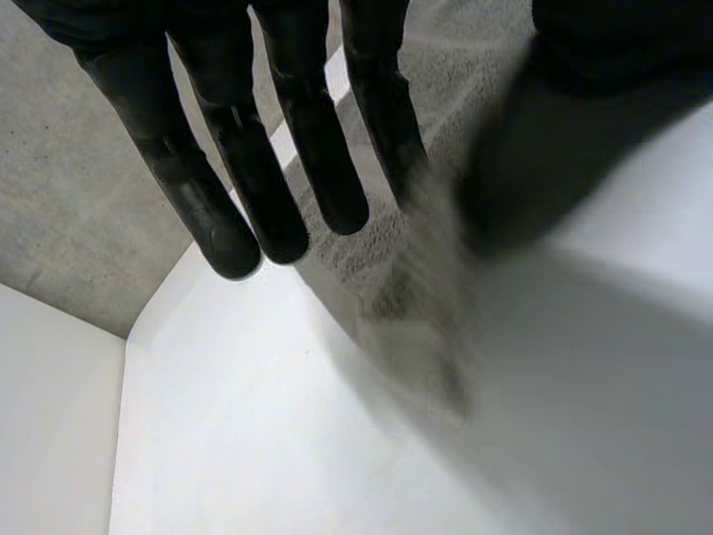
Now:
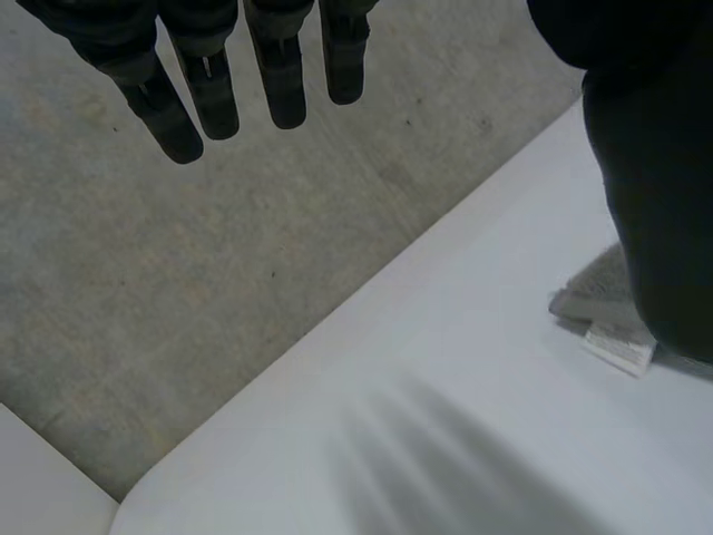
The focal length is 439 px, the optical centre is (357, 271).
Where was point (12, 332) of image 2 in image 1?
out of view
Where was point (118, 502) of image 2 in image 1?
[124, 338]
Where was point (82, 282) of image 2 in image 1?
[1, 134]
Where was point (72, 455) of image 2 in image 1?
[65, 308]
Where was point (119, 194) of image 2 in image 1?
out of view
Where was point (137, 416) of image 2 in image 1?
[114, 262]
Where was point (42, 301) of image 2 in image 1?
out of view
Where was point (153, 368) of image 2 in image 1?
[113, 213]
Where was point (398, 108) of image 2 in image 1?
out of view
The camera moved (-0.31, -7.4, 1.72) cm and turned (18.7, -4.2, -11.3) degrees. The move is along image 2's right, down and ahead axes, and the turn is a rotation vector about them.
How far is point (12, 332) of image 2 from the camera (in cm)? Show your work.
In image 1: out of view, so can't triangulate
Depth by eye: about 54.6 cm
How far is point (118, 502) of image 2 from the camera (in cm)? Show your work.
In image 1: (124, 338)
Lens distortion: small
Without the rotation = (124, 338) rotated by (-18.7, 4.2, 11.3) degrees = (122, 442)
Disparity in y = 442 - 502 = -60 px
Pixels from centre = 442 - 271 = 171 px
Depth = (focal length * move down - pixels from centre * move ahead) / disparity = (439 * (-7.4) - 171 * 1.72) / (-60) = (-3248.6 - 294.12) / (-60) = -3542.72 / (-60) = 59.0 cm
